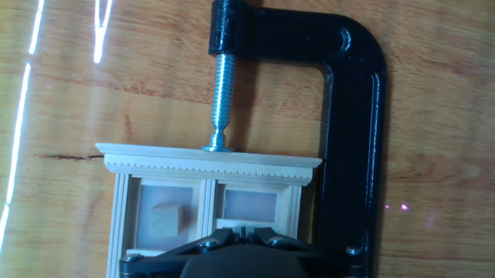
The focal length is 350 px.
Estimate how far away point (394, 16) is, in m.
0.276
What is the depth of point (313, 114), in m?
0.275
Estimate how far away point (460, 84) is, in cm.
27.7
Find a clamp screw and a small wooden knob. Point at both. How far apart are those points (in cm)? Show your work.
Clamp screw: at (223, 100), depth ~ 25.0 cm
Small wooden knob: at (166, 218), depth ~ 25.0 cm
Gap in the image plane ~ 9.4 cm
Depth gap = 25.0 - 25.0 = 0.0 cm
Distance = sqrt(gap in the image plane**2 + depth gap**2) = sqrt(9.4**2 + 0.0**2) = 9.4 cm
